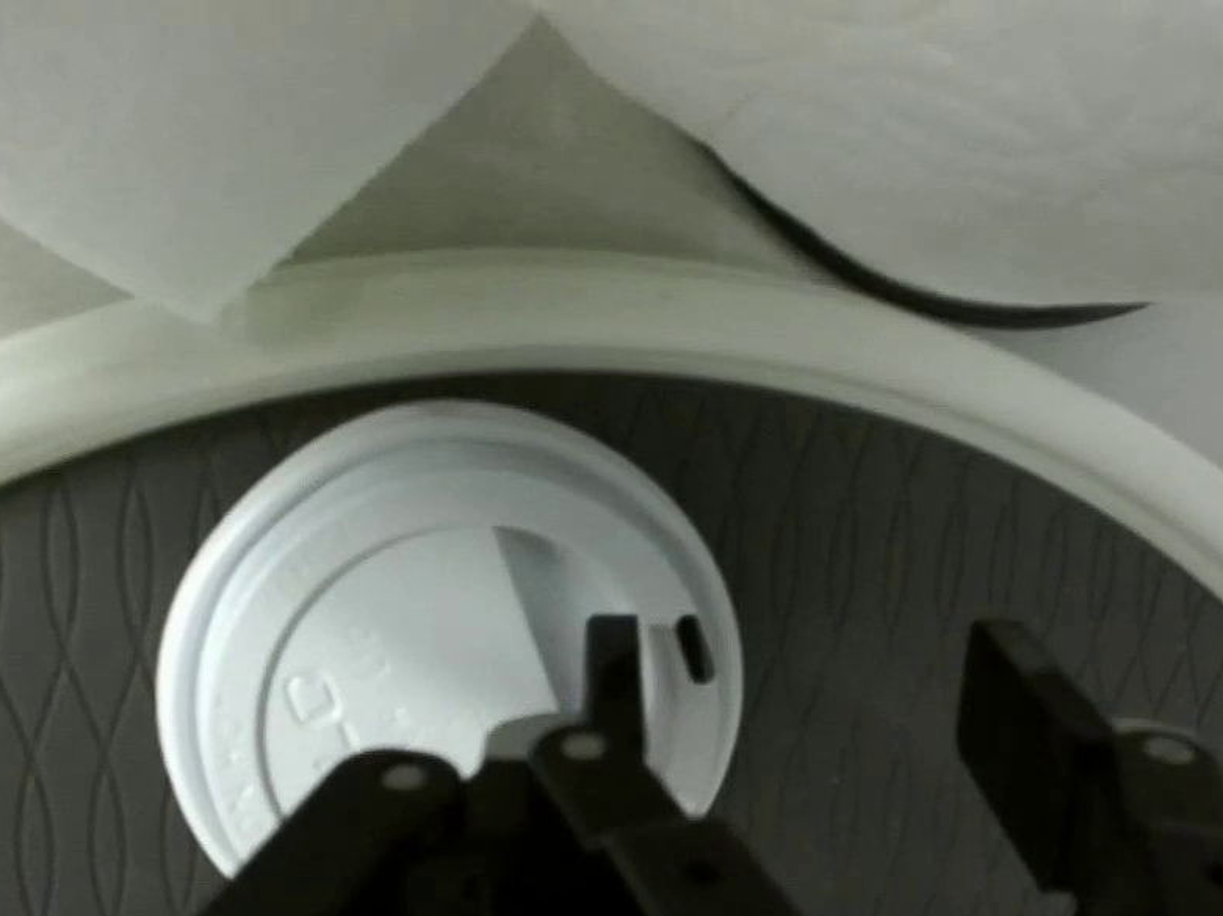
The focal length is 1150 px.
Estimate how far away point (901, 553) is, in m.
0.20
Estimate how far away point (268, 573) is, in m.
0.16
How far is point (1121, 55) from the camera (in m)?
0.11
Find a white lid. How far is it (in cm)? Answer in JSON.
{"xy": [396, 628], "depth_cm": 16.2}
